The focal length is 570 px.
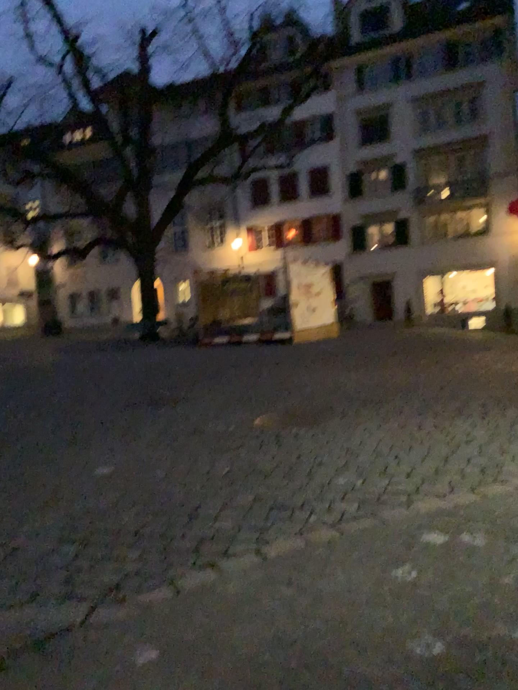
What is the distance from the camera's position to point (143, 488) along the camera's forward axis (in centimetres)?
355

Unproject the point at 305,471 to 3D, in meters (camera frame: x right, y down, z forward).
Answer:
(0.30, 0.86, 3.68)

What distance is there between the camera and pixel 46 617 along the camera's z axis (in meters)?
2.24

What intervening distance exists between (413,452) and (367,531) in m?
1.32

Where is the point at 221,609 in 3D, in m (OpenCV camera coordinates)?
(-0.13, 1.00, 2.11)

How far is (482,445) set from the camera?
3.80 metres

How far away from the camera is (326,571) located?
7.68 feet

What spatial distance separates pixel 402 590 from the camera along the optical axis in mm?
2107

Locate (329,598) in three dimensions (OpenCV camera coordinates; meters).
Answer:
(0.26, 0.96, 2.11)

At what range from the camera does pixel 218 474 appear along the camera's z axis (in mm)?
3701

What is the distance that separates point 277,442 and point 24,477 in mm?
1794

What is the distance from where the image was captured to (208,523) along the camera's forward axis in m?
3.01

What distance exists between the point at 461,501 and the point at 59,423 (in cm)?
339

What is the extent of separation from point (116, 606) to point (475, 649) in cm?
131

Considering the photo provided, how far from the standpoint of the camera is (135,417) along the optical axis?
4984 mm

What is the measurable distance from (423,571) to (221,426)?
8.66 ft

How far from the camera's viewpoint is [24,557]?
276 centimetres

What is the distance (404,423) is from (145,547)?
2.48 m
